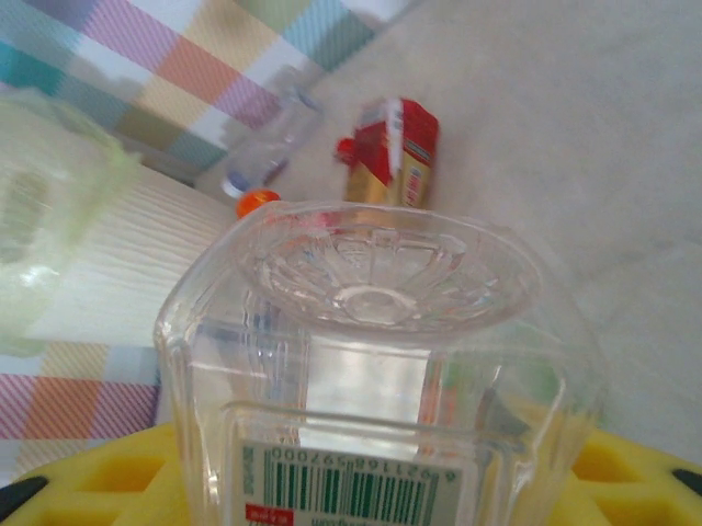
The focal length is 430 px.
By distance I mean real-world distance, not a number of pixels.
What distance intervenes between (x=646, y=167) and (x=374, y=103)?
0.210 meters

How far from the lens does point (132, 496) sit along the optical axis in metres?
0.057

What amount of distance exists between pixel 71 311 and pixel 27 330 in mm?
49

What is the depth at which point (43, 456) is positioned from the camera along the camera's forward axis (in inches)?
24.30

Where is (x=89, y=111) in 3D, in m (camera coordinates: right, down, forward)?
(-0.401, -0.240, 0.667)

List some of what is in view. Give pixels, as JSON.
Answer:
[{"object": "clear bottle", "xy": [373, 362]}]

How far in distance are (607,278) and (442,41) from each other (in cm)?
29.2

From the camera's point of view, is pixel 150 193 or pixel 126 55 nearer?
pixel 150 193

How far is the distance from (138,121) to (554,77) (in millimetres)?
615

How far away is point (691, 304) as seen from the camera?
0.230 m

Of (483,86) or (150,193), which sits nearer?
(483,86)

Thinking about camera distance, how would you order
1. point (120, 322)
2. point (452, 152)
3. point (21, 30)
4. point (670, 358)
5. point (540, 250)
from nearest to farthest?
point (670, 358) → point (540, 250) → point (452, 152) → point (120, 322) → point (21, 30)

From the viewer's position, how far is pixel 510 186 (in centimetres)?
32.9

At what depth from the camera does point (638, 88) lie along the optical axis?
0.279 metres

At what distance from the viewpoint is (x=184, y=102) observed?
642 mm

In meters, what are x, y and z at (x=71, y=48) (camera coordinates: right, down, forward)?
(-0.356, -0.281, 0.554)

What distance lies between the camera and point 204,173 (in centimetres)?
80.8

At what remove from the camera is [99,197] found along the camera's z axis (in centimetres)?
43.8
